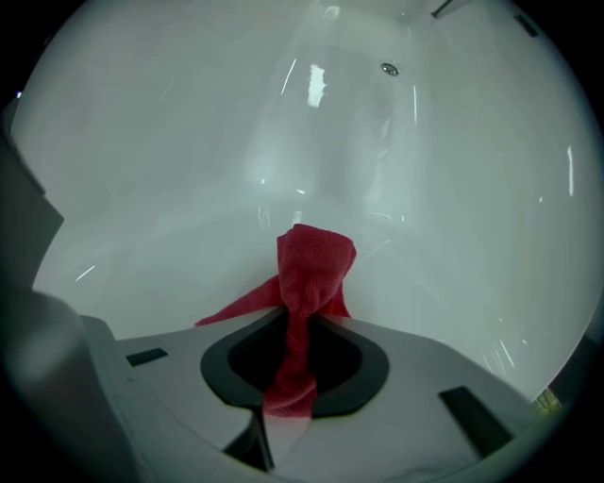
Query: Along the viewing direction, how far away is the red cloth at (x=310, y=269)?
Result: approx. 4.1 inches
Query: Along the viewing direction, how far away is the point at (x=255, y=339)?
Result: approx. 2.8 inches
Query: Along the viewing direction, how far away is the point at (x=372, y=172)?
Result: approx. 12.6 inches
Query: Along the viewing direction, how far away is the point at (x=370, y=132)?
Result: approx. 11.5 inches
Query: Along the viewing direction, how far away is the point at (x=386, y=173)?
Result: approx. 12.4 inches
